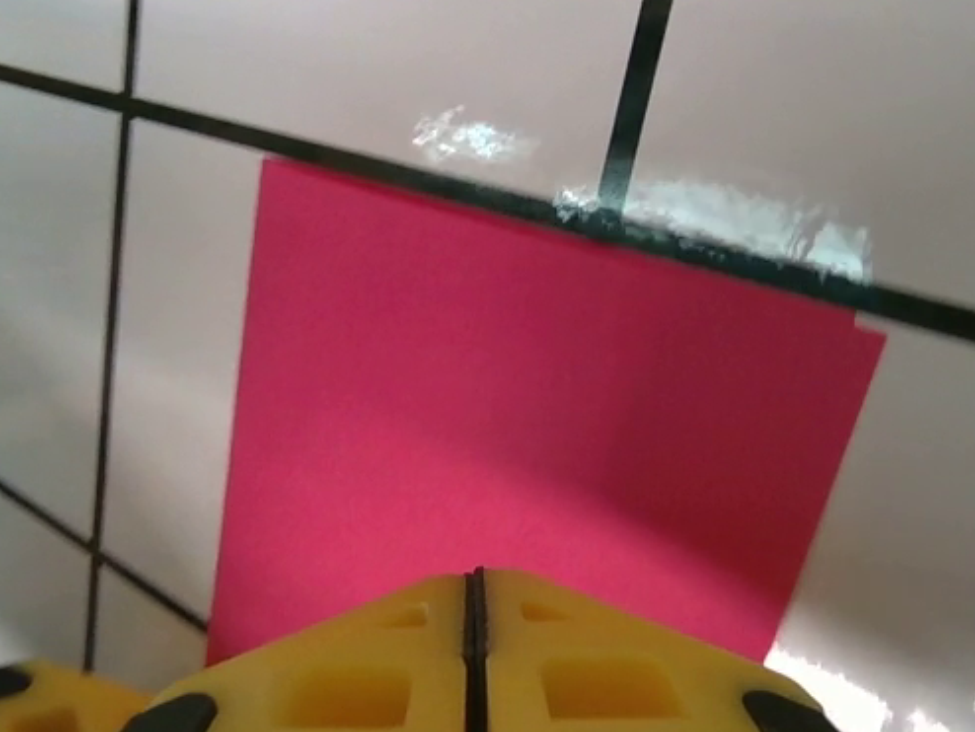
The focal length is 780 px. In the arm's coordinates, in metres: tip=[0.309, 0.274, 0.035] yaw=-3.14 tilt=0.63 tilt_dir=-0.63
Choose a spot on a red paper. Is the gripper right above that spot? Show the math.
Red paper: pixel (474, 387)
Going straight down, the gripper lands at: (562, 542)
Offset right in the image ≈ -0.014 m
Offset up in the image ≈ 0.023 m
Image right, in the arm's axes = (cos(yaw), sin(yaw)) = (cos(-3.14), sin(-3.14)) = (-1.000, -0.002)
Image up, in the arm's axes = (-sin(yaw), cos(yaw)) = (0.002, -1.000)
Move = offset right * image right + offset up * image up = -0.014 * (-1.000, -0.002) + 0.023 * (0.002, -1.000) = (0.014, -0.023) m
New position = tip + move = (0.309, 0.274) + (0.014, -0.023) = (0.323, 0.251) m
Distance to move = sqrt(0.014^2 + (-0.023)^2) = 0.027 m
Lined up (within 0.02 m)? 0.027 >= 0.02, so no
